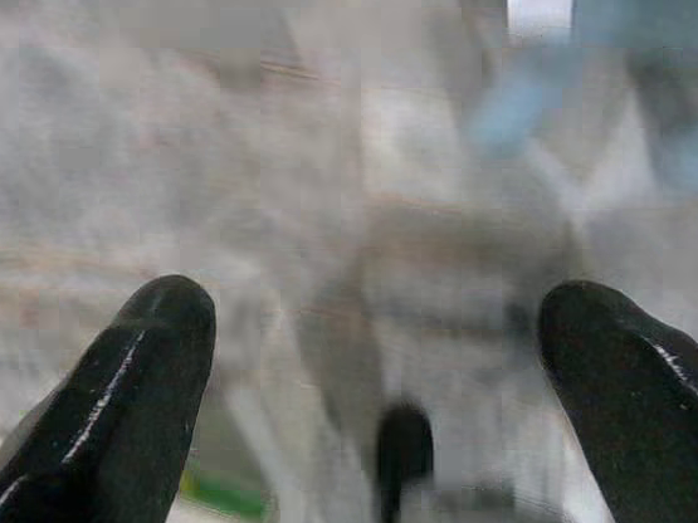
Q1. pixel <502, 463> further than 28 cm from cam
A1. yes

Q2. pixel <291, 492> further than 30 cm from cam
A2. yes

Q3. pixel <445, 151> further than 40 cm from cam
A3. yes

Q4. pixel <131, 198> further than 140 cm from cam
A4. no

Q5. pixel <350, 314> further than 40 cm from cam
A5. yes

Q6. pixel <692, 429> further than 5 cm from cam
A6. yes

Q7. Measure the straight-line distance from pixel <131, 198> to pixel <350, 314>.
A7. 34 cm

